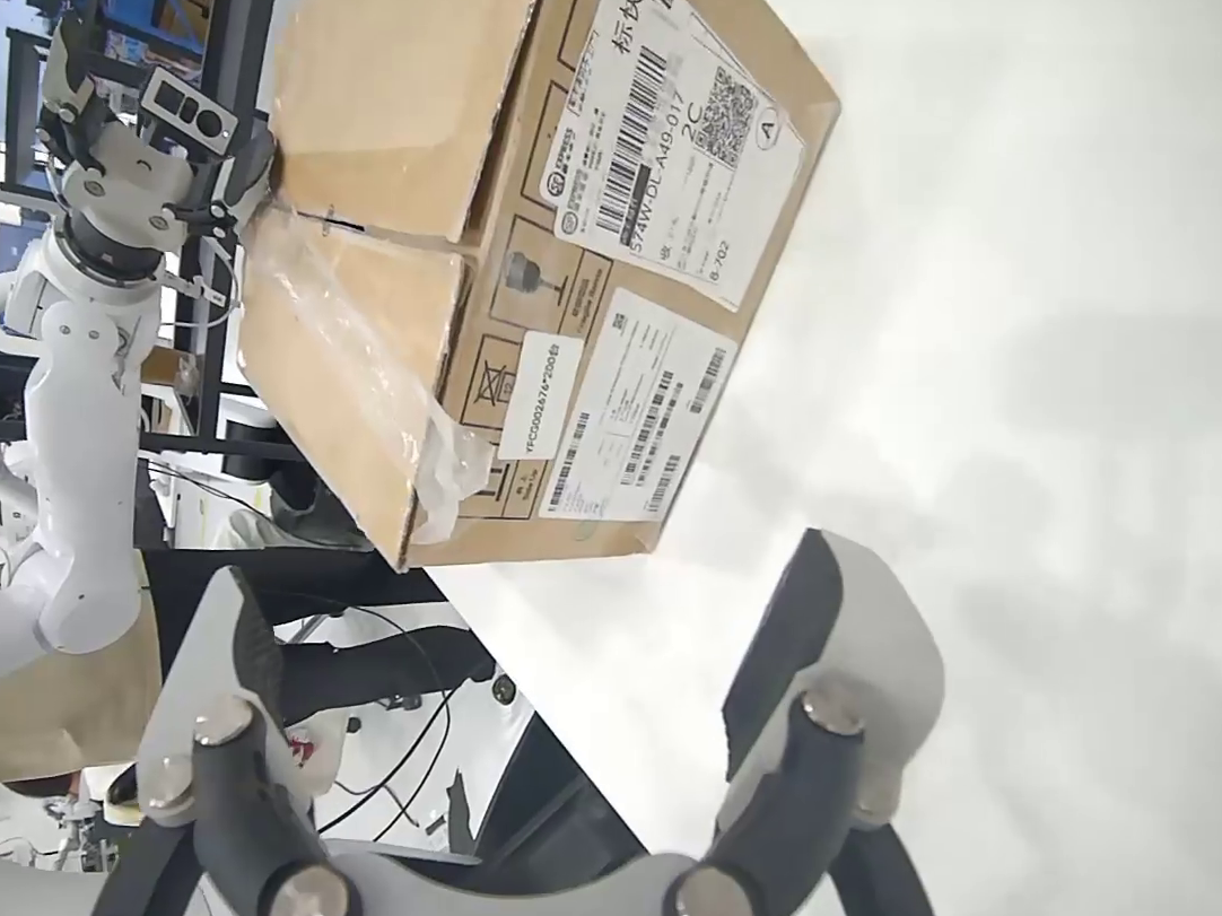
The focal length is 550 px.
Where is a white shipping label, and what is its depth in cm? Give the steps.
Position in the image: (547, 371)
Opposite edges: (527, 457), (555, 335)
Apparent size = sqrt((555 - 527)^2 + (457 - 335)^2) = 125 px
True size: about 5.1 cm
Distance from the camera = focal length * true size / apparent size = 550 * 5.1 / 125 = 22.4 cm
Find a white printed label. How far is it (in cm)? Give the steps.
Position in the image: (672, 167)
Opposite edges: (624, 261), (717, 38)
Apparent size = sqrt((717 - 624)^2 + (261 - 38)^2) = 242 px
True size: about 8.5 cm
Distance from the camera = focal length * true size / apparent size = 550 * 8.5 / 242 = 19.3 cm
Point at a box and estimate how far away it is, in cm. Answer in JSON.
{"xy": [551, 142], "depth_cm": 17.3}
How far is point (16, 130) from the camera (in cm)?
114.5
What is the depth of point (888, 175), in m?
0.225
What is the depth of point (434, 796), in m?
1.666
